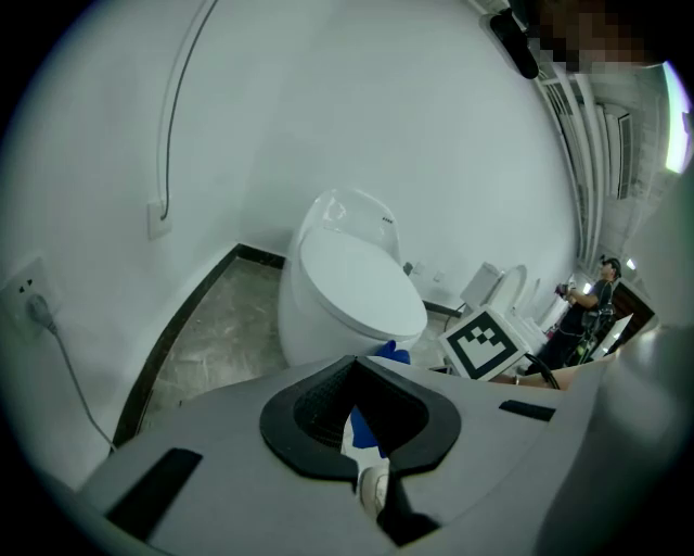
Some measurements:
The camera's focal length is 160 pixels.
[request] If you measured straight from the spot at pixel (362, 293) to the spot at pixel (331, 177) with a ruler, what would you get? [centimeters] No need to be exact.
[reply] 78 cm
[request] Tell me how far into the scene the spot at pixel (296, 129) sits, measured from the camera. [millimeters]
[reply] 657 mm
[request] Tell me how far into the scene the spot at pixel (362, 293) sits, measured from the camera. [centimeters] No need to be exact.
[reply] 35 cm
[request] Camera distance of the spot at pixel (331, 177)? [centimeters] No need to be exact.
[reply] 83 cm
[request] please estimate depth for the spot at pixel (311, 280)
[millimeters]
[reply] 315 mm
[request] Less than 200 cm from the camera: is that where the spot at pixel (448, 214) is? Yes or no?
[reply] yes
